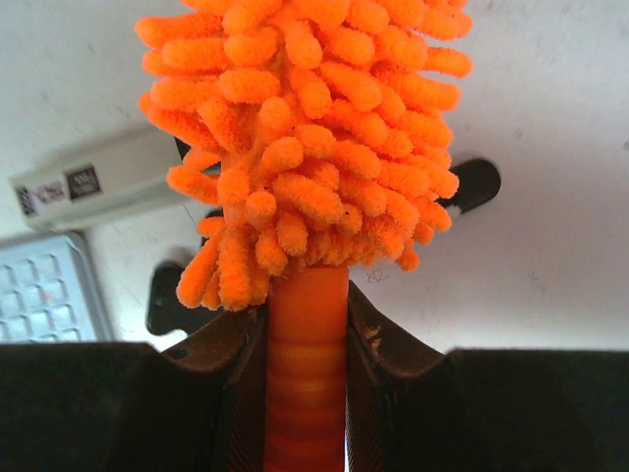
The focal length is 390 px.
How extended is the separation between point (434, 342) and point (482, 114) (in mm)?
143

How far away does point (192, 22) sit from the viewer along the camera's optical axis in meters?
0.10

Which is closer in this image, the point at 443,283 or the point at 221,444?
the point at 221,444

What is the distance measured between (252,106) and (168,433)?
0.08 metres

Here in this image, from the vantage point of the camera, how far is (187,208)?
0.21 metres

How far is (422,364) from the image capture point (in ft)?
0.24

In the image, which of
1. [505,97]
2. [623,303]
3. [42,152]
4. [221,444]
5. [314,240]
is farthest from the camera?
[623,303]

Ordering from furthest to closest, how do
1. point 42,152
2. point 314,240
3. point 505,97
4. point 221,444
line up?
point 505,97
point 42,152
point 314,240
point 221,444

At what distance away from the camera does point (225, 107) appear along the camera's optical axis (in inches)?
3.70

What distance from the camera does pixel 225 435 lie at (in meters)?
0.06

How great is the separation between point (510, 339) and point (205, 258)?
218mm

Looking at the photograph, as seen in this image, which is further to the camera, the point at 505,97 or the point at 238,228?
the point at 505,97

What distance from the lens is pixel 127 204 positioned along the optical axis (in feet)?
0.61

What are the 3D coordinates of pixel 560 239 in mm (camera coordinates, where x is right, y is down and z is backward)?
(159, 0, -248)

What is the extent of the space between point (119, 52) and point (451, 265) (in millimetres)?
223

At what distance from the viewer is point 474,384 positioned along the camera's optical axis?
0.03 m

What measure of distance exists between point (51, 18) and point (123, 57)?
39 millimetres

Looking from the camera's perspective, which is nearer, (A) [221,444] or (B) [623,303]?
(A) [221,444]

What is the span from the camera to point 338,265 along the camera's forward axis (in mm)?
107

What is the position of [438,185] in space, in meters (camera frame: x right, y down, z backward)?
(0.035, -0.015, -0.108)

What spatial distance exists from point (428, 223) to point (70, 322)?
0.602 ft

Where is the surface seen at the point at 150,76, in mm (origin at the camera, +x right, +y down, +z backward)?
(-88, -88, -208)

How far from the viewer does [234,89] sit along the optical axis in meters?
0.09
